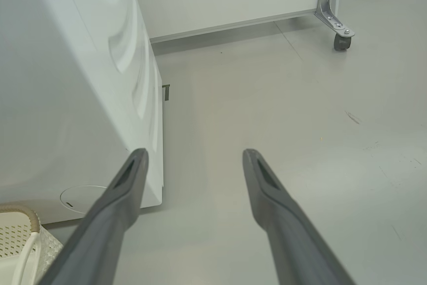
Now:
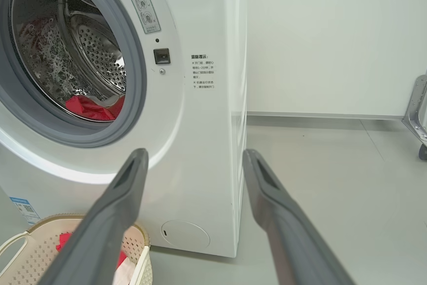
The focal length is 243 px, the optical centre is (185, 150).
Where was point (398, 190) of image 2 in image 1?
[319, 87]
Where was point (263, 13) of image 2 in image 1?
out of view
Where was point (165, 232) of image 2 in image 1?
[69, 204]
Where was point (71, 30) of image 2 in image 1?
out of view
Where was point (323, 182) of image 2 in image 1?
[245, 98]
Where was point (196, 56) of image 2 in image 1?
out of view
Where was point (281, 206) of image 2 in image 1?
on the gripper
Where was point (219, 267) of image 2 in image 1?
[148, 221]
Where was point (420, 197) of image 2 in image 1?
[340, 89]
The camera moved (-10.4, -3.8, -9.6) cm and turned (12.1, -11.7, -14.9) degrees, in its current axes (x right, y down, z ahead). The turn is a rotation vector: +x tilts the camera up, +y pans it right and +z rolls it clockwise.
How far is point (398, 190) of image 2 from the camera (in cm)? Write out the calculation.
Match in image 1: (319, 87)
Lens distortion: too large to triangulate
Estimated depth ≈ 67.7 cm
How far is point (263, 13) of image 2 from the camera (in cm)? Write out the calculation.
Match in image 1: out of view, so can't triangulate
Estimated depth ≈ 77.0 cm
